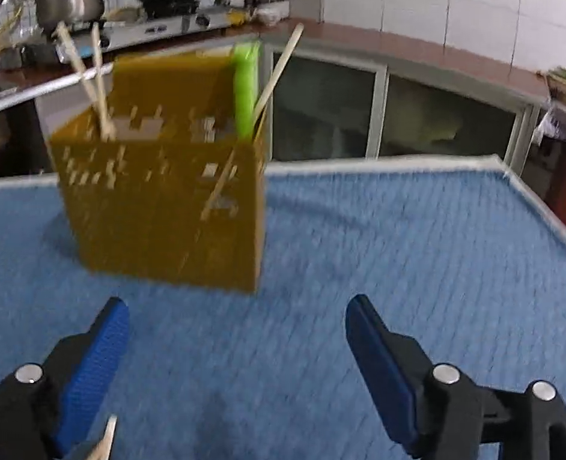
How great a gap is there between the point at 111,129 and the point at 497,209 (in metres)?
0.43

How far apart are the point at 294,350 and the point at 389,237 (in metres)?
0.16

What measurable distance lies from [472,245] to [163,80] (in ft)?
1.08

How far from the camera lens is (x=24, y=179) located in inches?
16.18

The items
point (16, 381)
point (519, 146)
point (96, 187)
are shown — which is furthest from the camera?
point (519, 146)

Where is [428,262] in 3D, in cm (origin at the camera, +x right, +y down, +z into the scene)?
(13.5, 3.2, 32.4)

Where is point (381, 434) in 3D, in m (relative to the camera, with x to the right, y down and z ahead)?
(0.064, 0.127, 0.199)

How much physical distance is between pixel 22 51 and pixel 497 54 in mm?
1916

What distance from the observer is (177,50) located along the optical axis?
1.07 metres

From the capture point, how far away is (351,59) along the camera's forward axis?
1.17m

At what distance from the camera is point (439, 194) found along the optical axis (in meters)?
0.42

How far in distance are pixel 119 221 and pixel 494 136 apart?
114.6 centimetres

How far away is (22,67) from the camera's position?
38.68 inches

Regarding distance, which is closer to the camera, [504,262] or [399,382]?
[399,382]

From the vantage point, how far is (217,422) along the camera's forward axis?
0.666 ft

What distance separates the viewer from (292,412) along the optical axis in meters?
0.21

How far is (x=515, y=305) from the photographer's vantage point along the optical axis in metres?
0.28

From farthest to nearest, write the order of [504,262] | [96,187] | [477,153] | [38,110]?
[477,153] → [38,110] → [504,262] → [96,187]

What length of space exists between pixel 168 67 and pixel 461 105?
3.516 feet

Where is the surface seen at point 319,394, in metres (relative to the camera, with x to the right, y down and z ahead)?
(0.026, 0.106, 0.223)

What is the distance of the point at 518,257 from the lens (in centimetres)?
32.9

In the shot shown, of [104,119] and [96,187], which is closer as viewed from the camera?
[96,187]

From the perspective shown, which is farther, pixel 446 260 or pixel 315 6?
pixel 315 6
